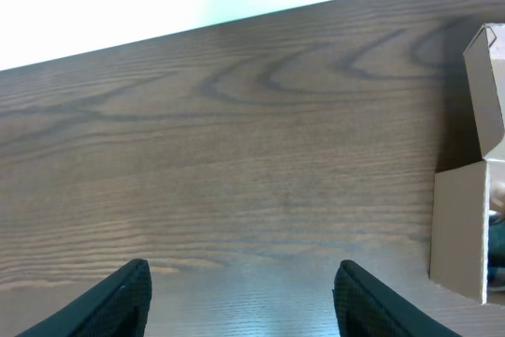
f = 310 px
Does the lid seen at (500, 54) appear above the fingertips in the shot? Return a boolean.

True.

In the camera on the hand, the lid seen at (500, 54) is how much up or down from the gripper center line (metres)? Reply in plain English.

For the arm to point straight at the lid seen at (500, 54), its up/down shift in the gripper's own frame is 0.04 meters up.

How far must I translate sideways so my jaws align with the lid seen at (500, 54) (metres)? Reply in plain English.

Measured sideways from the fingers, the position of the lid seen at (500, 54) is 0.29 meters right.

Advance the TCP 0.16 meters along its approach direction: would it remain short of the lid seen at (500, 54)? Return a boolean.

True

